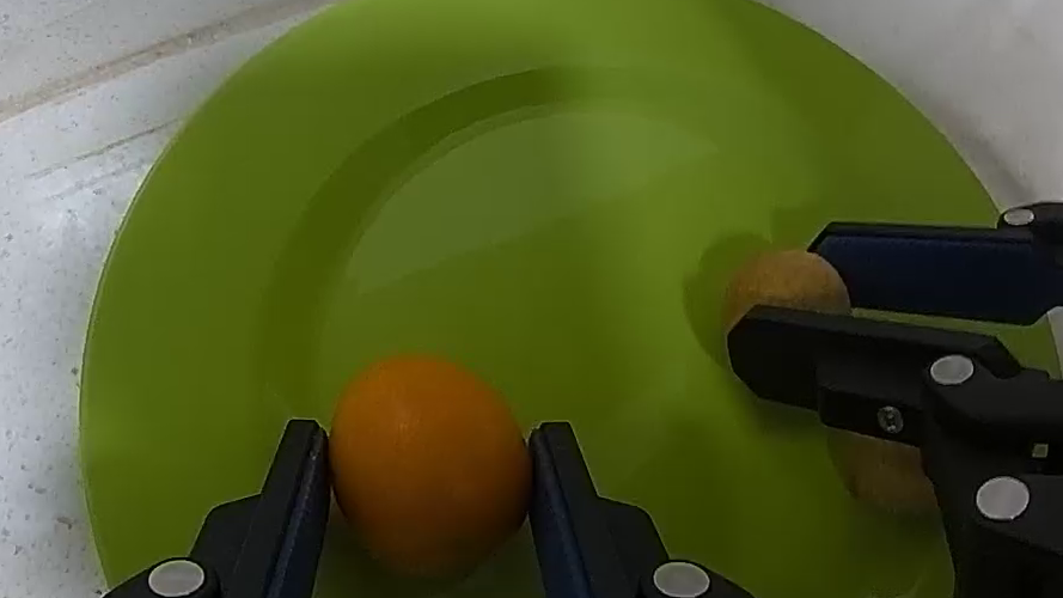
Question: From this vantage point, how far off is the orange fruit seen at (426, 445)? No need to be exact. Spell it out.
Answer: one hundred six millimetres

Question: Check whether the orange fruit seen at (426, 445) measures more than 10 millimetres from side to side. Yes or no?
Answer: yes

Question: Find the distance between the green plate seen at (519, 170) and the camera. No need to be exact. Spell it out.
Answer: one hundred seventy millimetres

